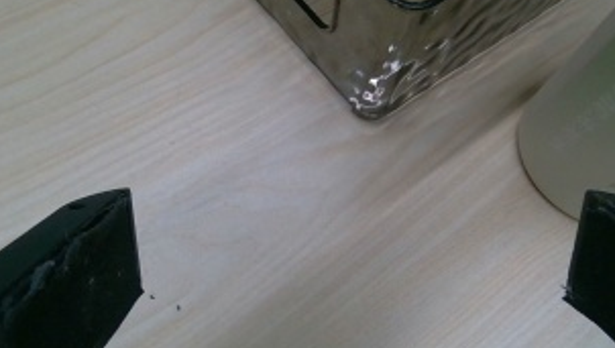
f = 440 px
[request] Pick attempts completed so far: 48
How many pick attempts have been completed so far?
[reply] So far, 48 pick attempts have been completed.
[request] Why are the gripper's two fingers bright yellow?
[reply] The gripper's fingers aren't yellow; they're black.
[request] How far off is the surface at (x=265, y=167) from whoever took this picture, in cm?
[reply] 20.4cm
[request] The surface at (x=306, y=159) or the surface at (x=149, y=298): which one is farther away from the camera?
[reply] the surface at (x=306, y=159)
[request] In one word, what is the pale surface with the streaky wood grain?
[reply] Table
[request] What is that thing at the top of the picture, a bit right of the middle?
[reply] It looks like the corner of a shiny, see-through container with a smoky brown tint.
